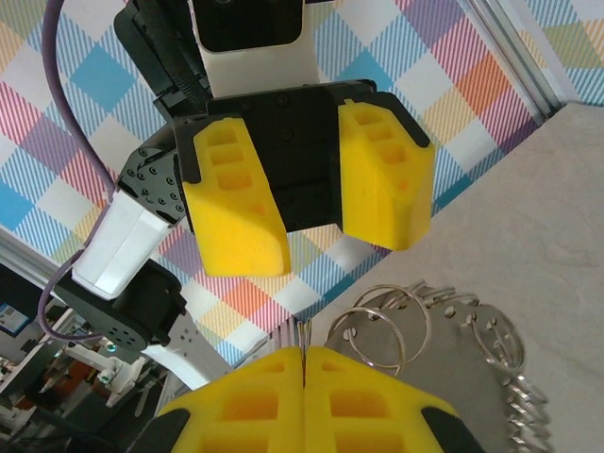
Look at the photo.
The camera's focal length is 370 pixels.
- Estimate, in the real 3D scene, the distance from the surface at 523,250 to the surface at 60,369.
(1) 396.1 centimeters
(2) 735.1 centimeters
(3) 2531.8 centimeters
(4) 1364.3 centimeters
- 1
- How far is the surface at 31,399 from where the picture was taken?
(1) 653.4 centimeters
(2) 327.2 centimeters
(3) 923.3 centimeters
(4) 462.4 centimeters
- 2
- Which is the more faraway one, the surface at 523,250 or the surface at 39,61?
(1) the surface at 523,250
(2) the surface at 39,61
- 2
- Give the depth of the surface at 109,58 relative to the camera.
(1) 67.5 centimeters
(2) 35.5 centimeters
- 1
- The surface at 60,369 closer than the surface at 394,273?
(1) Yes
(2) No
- 2
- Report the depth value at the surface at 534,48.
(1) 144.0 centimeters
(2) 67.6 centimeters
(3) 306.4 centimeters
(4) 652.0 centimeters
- 2
